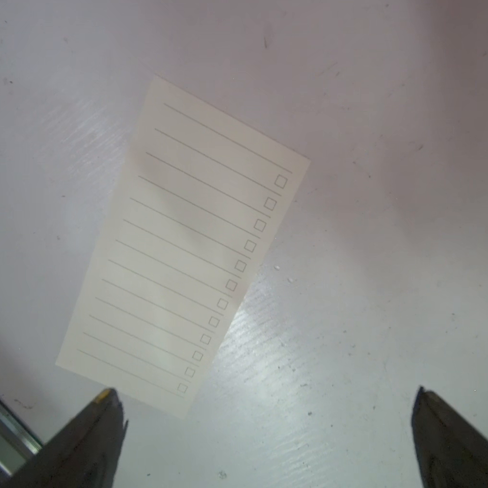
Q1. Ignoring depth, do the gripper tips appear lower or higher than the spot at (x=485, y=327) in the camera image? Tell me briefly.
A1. The gripper tips are lower in the camera image.

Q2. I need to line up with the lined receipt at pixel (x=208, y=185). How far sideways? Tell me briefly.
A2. Something like 23 mm left.

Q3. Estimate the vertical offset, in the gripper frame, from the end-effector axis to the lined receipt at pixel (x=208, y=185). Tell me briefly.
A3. You'd move 41 mm up.

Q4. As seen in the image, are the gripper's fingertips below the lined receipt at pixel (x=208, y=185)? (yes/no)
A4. Yes.

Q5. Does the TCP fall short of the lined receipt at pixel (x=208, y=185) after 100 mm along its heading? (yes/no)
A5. No

